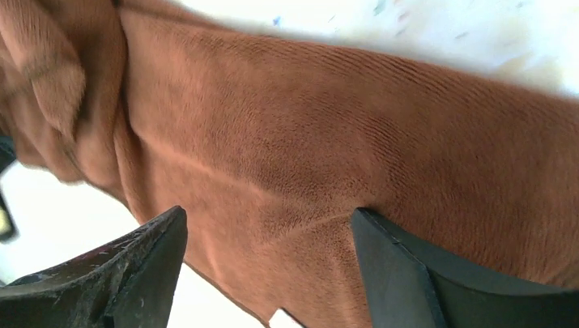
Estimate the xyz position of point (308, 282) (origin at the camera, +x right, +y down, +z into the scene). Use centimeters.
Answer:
(1.0, 5.9, 17.5)

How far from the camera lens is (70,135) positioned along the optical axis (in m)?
0.202

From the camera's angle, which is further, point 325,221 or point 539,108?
point 325,221

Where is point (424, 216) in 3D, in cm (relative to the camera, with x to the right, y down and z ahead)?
(5.1, 2.0, 13.4)

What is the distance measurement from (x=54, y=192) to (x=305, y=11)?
28.1 centimetres

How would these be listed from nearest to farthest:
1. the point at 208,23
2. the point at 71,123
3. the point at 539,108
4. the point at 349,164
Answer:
the point at 539,108
the point at 349,164
the point at 208,23
the point at 71,123

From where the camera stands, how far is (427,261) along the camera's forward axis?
8.6 cm

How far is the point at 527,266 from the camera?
120 millimetres

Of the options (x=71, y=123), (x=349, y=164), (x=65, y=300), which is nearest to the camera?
(x=65, y=300)

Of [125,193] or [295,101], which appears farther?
[125,193]

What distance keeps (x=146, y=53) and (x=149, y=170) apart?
0.071m

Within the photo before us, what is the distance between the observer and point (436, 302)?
0.247 feet

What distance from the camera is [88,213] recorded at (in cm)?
28.0

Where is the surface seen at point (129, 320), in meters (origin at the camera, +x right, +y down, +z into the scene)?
(-0.041, 0.040, 0.089)

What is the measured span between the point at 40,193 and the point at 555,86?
1.247ft

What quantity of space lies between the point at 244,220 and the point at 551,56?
0.143 meters

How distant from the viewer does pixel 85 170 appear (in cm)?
22.3

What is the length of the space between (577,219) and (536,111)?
3.6cm

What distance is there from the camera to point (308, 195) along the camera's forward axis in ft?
0.514

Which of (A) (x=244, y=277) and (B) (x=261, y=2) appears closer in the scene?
(B) (x=261, y=2)

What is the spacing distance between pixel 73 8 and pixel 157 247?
148 mm

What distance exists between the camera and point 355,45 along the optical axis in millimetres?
133

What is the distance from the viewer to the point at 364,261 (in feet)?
0.439
